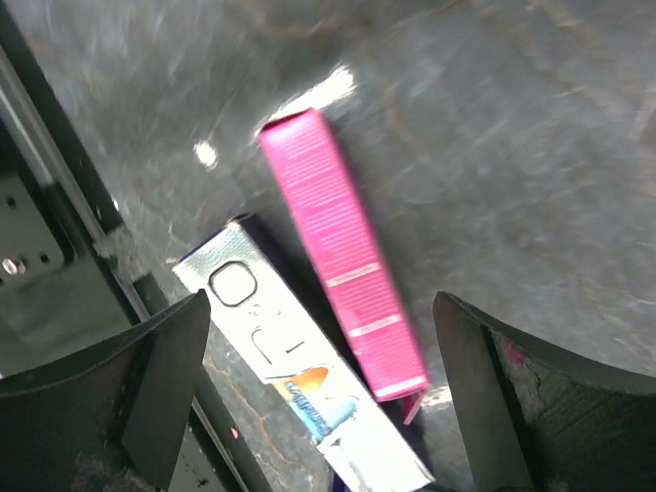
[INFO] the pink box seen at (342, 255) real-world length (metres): 0.173
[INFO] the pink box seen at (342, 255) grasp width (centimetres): 3.4
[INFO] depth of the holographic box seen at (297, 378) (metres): 0.222
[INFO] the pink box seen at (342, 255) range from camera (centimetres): 20.5
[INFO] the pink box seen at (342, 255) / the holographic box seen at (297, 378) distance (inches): 2.9
